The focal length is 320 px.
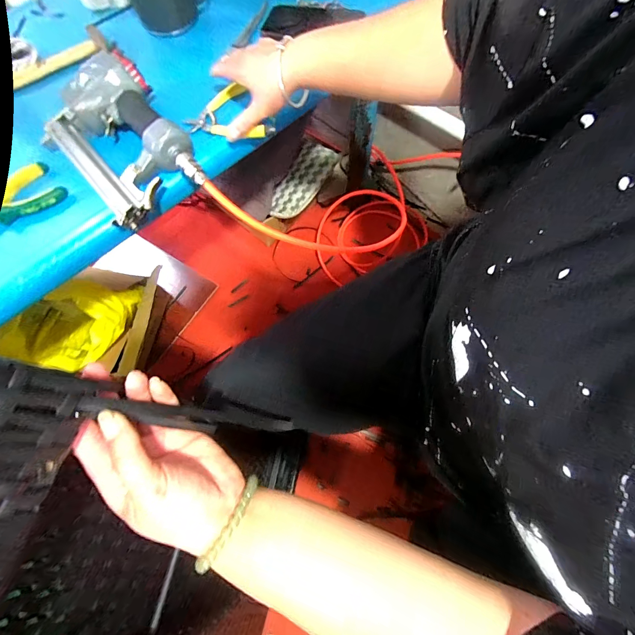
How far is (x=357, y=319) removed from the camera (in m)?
0.368

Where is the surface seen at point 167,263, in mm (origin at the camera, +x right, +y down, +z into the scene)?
(-473, -169, 994)

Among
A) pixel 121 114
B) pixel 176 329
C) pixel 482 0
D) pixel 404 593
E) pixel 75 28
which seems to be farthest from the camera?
pixel 176 329

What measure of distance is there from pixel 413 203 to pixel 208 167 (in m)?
0.732

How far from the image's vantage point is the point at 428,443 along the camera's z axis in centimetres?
34.6

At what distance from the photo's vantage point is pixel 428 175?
90.7cm

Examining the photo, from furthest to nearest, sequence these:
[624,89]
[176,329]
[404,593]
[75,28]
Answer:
[176,329] → [75,28] → [404,593] → [624,89]

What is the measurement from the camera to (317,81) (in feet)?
1.198

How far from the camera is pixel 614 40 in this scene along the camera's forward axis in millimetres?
148

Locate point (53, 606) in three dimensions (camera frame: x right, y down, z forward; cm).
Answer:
(-22.8, 24.9, 27.2)

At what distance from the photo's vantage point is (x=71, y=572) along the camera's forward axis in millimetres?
285

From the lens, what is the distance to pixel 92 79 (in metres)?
0.431

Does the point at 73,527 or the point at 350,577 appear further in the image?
the point at 73,527

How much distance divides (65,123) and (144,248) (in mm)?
611

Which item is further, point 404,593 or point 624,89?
point 404,593

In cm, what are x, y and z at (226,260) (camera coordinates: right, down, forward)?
(-28.2, -17.7, 98.5)

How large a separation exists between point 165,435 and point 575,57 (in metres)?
0.374

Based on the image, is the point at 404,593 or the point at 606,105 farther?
the point at 404,593

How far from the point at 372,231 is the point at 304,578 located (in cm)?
88.7

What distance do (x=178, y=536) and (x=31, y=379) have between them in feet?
0.458

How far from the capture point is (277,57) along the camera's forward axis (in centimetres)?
36.9

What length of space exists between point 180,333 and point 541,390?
0.891m

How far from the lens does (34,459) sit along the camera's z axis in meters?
0.182
